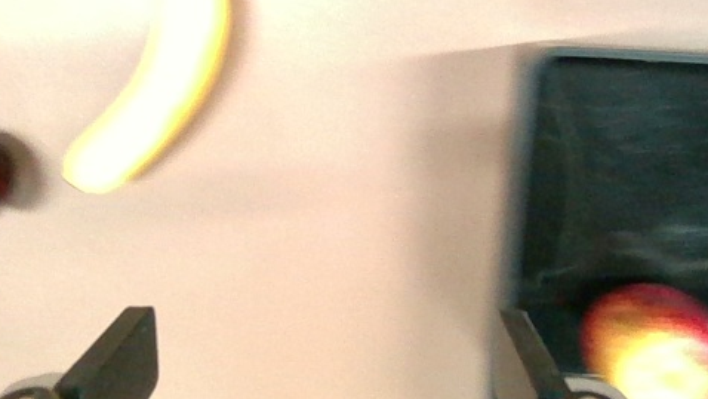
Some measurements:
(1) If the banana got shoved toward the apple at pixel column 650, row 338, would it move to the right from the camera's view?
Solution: yes
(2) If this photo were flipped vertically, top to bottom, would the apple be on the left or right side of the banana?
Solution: right
